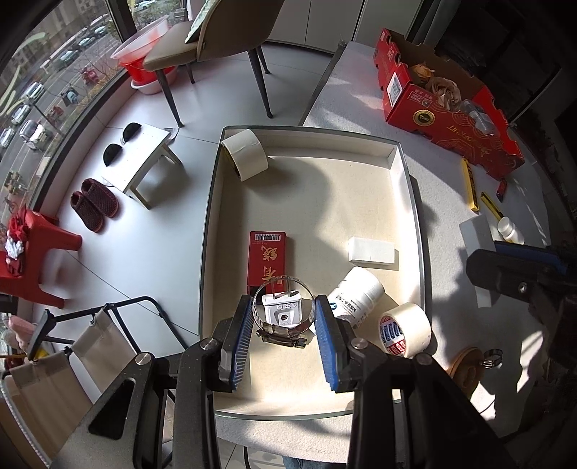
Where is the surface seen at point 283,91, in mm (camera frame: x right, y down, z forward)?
(1, -823, 973)

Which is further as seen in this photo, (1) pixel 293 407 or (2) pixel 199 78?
(2) pixel 199 78

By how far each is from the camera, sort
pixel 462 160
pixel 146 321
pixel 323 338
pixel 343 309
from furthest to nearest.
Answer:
pixel 146 321 > pixel 462 160 > pixel 343 309 > pixel 323 338

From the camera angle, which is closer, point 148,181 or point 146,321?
point 146,321

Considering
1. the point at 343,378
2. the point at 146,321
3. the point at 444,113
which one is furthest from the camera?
the point at 146,321

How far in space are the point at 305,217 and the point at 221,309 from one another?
12.6 centimetres

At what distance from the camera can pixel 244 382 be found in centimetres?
18.7

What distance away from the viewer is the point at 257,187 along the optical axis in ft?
0.768

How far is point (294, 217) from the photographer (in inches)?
8.96

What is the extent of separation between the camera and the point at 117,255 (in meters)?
0.743

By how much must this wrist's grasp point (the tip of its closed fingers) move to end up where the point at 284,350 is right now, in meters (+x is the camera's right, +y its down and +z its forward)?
(0.001, 0.066, 0.066)

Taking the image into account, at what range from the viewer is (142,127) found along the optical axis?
67.1 cm

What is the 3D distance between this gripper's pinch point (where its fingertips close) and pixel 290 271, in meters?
0.085

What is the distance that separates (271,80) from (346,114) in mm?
1040

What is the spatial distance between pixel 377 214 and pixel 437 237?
0.317ft

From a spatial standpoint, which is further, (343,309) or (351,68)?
(351,68)

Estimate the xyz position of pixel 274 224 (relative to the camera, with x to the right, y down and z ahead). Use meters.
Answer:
(-0.009, -0.021, 0.225)

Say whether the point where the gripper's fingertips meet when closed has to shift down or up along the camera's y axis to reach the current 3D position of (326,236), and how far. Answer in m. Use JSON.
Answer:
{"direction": "up", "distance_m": 0.045}

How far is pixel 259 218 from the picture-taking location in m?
0.226

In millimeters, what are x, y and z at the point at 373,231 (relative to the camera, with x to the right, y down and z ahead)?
(99, -16, 229)

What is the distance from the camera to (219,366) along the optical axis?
0.071 m

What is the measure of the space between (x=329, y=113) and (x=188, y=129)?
89.2cm

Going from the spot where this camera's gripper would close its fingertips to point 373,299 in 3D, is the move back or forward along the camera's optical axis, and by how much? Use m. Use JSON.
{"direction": "forward", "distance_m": 0.045}

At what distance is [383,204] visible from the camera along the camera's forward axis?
0.238 metres

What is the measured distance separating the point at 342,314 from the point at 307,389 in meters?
0.094

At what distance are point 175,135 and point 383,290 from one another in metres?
1.094

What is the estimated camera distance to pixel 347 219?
23.0 cm
